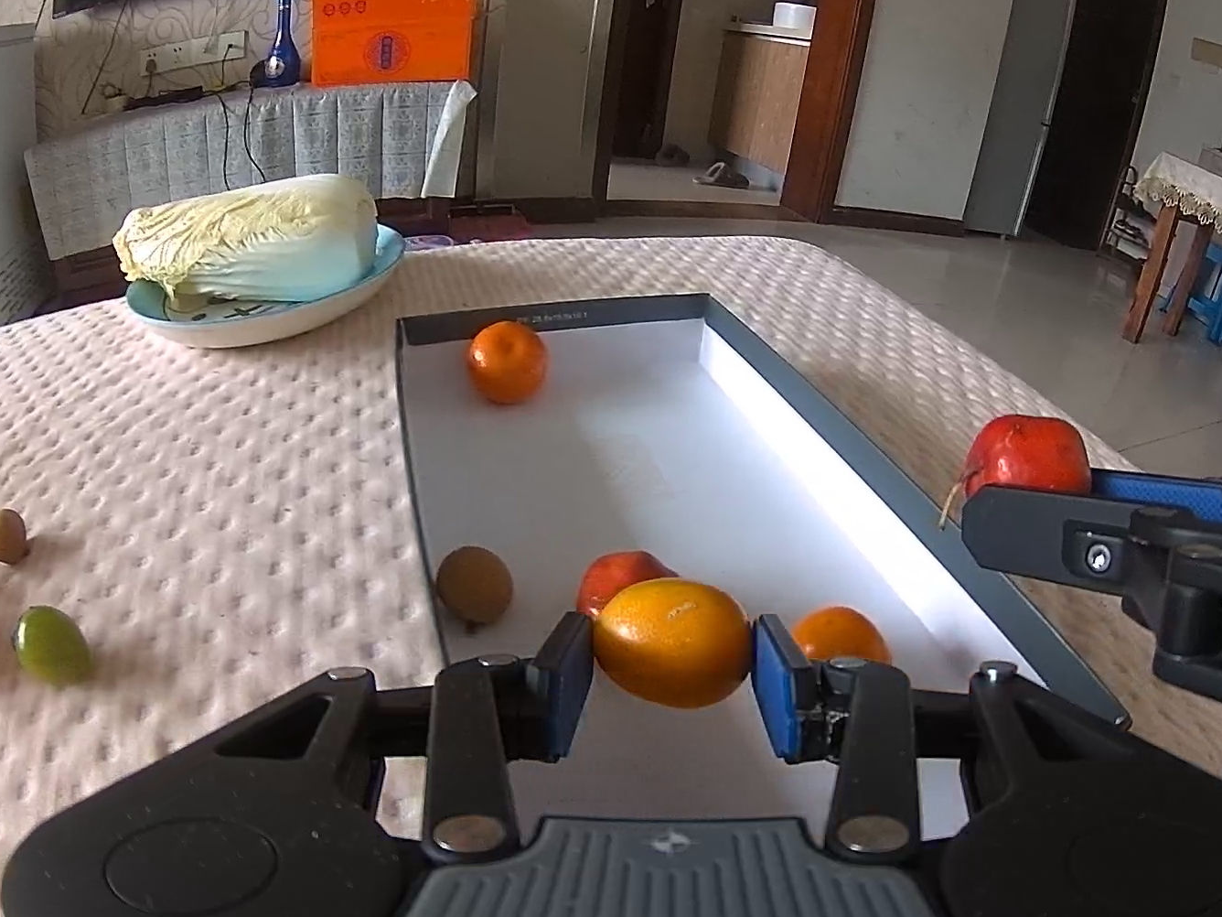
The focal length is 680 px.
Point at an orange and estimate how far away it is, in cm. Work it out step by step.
Position in the image: (673, 643)
Endpoints: (673, 578), (673, 707)
Size in pixels = 707 − 578 = 129 px
Actual size ≈ 2.8 cm
Depth = focal length × actual size / size in pixels = 680 × 2.8 / 129 = 14.8 cm
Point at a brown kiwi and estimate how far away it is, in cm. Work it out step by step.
Position in the image: (474, 584)
Endpoints: (441, 561), (507, 611)
Size in pixels = √((507 − 441)² + (611 − 561)²) = 83 px
Actual size ≈ 2.7 cm
Depth = focal length × actual size / size in pixels = 680 × 2.7 / 83 = 22.1 cm
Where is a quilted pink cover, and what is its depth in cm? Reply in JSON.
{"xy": [219, 463], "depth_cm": 26.8}
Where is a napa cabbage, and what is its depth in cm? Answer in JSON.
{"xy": [251, 237], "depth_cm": 34.8}
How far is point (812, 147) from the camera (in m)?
2.508
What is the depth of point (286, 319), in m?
0.344
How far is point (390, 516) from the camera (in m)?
0.259
